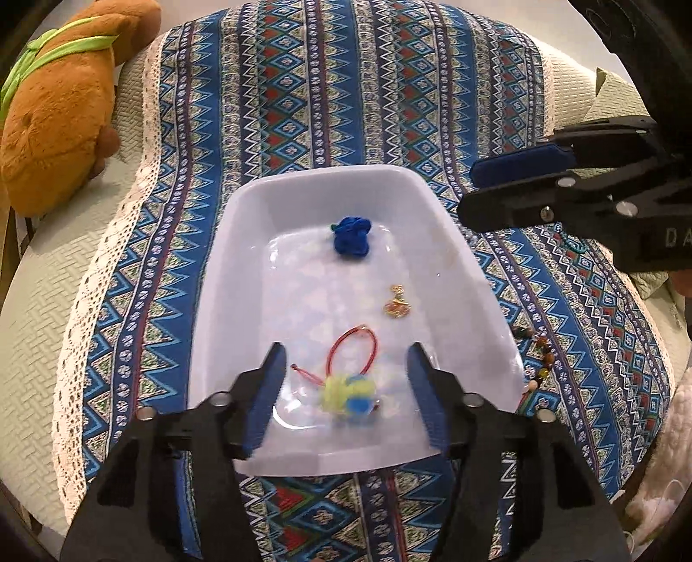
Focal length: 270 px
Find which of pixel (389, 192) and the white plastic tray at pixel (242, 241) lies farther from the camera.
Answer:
Pixel (389, 192)
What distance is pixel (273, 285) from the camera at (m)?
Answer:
~0.271 meters
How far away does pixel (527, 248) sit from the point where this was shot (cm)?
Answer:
~30.1 centimeters
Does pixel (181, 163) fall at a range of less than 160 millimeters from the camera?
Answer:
No
